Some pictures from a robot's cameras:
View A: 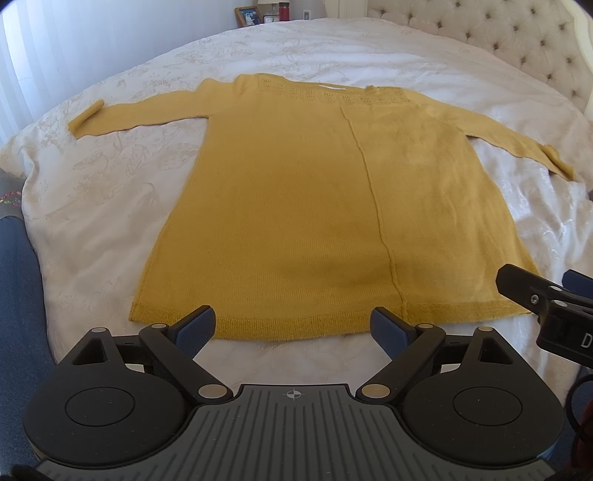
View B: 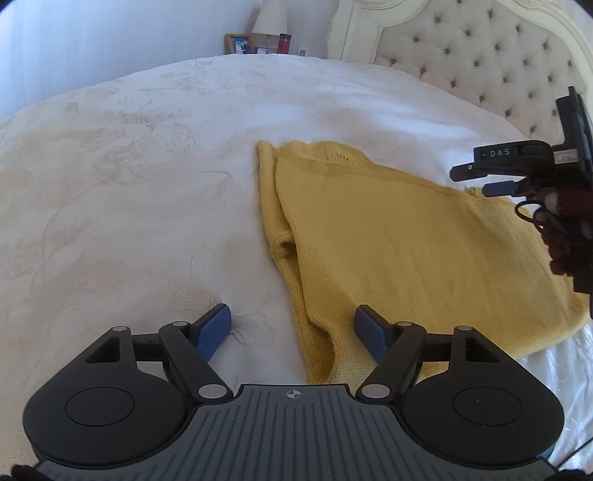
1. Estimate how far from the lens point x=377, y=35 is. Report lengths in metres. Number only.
1.062
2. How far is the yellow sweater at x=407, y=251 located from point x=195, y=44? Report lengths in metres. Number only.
1.537
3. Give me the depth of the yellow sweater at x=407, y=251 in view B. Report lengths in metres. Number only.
0.203
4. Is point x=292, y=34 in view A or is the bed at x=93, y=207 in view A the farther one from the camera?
point x=292, y=34 in view A
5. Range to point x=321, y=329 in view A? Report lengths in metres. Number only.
0.194
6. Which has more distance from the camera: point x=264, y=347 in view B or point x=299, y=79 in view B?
point x=299, y=79 in view B
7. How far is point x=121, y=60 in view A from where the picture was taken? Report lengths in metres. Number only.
0.972
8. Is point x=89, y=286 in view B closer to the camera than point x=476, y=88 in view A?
Yes.
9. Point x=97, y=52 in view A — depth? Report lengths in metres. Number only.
0.833
